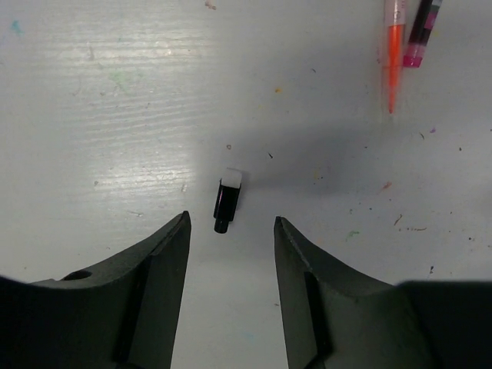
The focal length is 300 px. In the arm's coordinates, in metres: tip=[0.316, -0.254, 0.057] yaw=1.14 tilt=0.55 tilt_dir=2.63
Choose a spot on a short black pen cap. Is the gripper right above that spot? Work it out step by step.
Short black pen cap: pixel (227, 201)
Where the gripper would land: (233, 196)
Offset right in the image: about -0.004 m
Offset up in the image: about -0.003 m
Image right, in the arm's axes = (cos(yaw), sin(yaw)) = (cos(1.14), sin(1.14)) = (0.418, 0.909)
Image up, in the arm's axes = (-sin(yaw), cos(yaw)) = (-0.909, 0.418)
Move = offset right * image right + offset up * image up = -0.004 * (0.418, 0.909) + (-0.003) * (-0.909, 0.418) = (0.001, -0.005) m
Goal = tip + move = (0.316, -0.254) + (0.001, -0.005) = (0.317, -0.259) m
Distance to move = sqrt(0.001^2 + (-0.005)^2) = 0.005 m
Lined up (within 0.02 m)? 0.005 < 0.02, so yes
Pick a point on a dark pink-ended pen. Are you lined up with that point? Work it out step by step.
Dark pink-ended pen: pixel (421, 34)
Where the gripper would land: (233, 196)
Offset right in the image: about 0.098 m
Offset up in the image: about 0.090 m
Image right, in the arm's axes = (cos(yaw), sin(yaw)) = (cos(1.14), sin(1.14)) = (0.418, 0.909)
Image up, in the arm's axes = (-sin(yaw), cos(yaw)) = (-0.909, 0.418)
Move = offset right * image right + offset up * image up = 0.098 * (0.418, 0.909) + 0.090 * (-0.909, 0.418) = (-0.041, 0.127) m
Goal = tip + move = (0.316, -0.254) + (-0.041, 0.127) = (0.275, -0.127) m
Distance to move = sqrt((-0.041)^2 + 0.127^2) = 0.133 m
Lined up (within 0.02 m)? 0.133 >= 0.02, so no
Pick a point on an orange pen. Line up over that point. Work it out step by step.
Orange pen: pixel (393, 54)
Where the gripper would land: (233, 196)
Offset right in the image: about 0.086 m
Offset up in the image: about 0.080 m
Image right, in the arm's axes = (cos(yaw), sin(yaw)) = (cos(1.14), sin(1.14)) = (0.418, 0.909)
Image up, in the arm's axes = (-sin(yaw), cos(yaw)) = (-0.909, 0.418)
Move = offset right * image right + offset up * image up = 0.086 * (0.418, 0.909) + 0.080 * (-0.909, 0.418) = (-0.037, 0.112) m
Goal = tip + move = (0.316, -0.254) + (-0.037, 0.112) = (0.279, -0.142) m
Distance to move = sqrt((-0.037)^2 + 0.112^2) = 0.118 m
Lined up before moving (within 0.02 m)? 0.118 >= 0.02, so no
